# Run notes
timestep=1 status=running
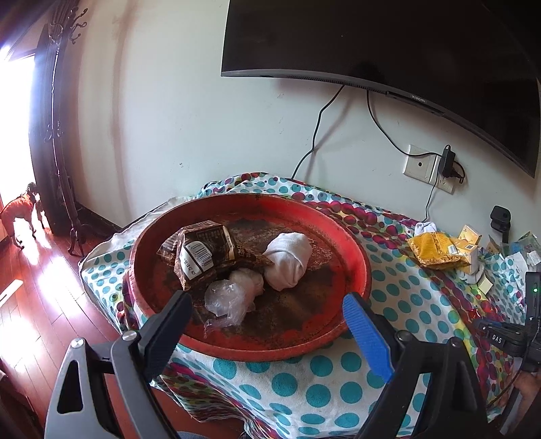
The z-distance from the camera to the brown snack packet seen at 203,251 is 20.8 cm.
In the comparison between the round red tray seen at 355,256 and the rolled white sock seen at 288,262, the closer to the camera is the rolled white sock.
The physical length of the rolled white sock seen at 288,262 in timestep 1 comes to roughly 8.0 cm.
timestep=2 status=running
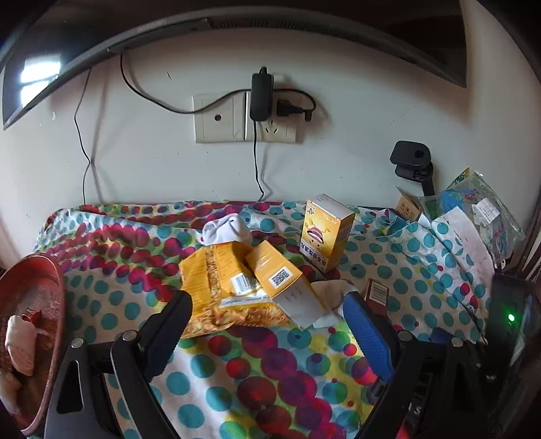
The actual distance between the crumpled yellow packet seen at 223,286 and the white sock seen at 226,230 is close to 8.4 cm.
